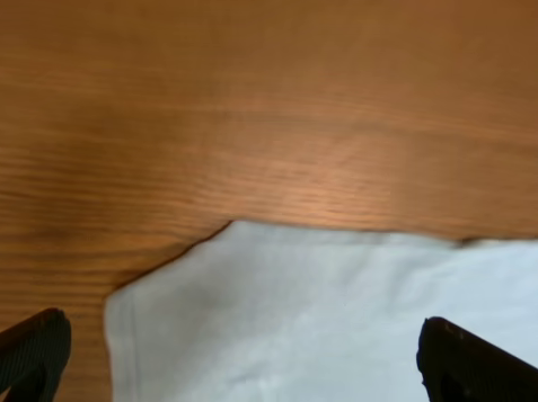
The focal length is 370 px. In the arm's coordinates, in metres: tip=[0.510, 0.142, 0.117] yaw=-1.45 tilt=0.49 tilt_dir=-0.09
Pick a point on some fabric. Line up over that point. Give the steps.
Fabric: pixel (280, 316)
Where the gripper would land: (222, 260)
Error right in the picture ≈ 0.036 m
Error up in the picture ≈ -0.036 m
Picture right, in the arm's axes = (cos(yaw), sin(yaw)) = (cos(-1.45), sin(-1.45)) = (0.121, -0.993)
Picture up, in the arm's axes = (-sin(yaw), cos(yaw)) = (0.993, 0.121)
Move = error right × picture right + error up × picture up = 0.036 × (0.121, -0.993) + (-0.036) × (0.993, 0.121) = (-0.031, -0.040) m
Target = tip + move = (0.510, 0.142) + (-0.031, -0.040) = (0.479, 0.102) m
Length of the move = √((-0.031)² + (-0.040)²) = 0.051 m
Lined up before moving (within 0.02 m)? 0.051 ≥ 0.02, so no
